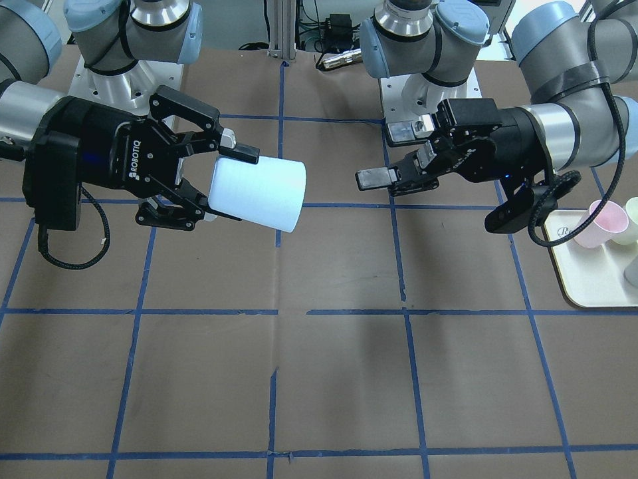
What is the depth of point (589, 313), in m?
0.88
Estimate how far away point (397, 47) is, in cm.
90.5
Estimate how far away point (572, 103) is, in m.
0.50
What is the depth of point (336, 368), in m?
0.81
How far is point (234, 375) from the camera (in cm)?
79.4
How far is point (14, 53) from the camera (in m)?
0.45
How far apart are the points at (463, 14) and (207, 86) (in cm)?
60.4
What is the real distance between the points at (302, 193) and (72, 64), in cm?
99.0
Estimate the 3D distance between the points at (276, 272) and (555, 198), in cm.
55.8
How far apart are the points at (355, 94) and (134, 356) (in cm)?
77.5
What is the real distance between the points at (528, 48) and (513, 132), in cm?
14.8
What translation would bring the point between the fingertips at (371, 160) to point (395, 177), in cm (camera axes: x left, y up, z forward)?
-3.3, -1.0, 5.3
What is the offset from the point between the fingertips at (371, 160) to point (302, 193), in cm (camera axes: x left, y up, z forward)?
6.9, -3.4, -1.8
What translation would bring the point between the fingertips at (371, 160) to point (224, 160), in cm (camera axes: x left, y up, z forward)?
14.1, -0.4, -2.4
